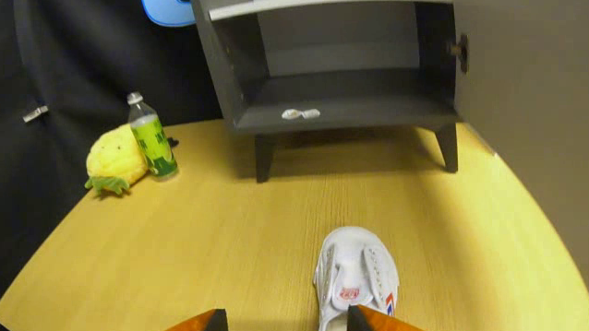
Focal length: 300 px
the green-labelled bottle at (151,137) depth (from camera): 54.1 centimeters
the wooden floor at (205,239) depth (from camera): 42.5 centimeters
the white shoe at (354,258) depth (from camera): 28.5 centimeters
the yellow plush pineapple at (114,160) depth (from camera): 55.2 centimeters
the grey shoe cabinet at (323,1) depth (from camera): 32.4 centimeters
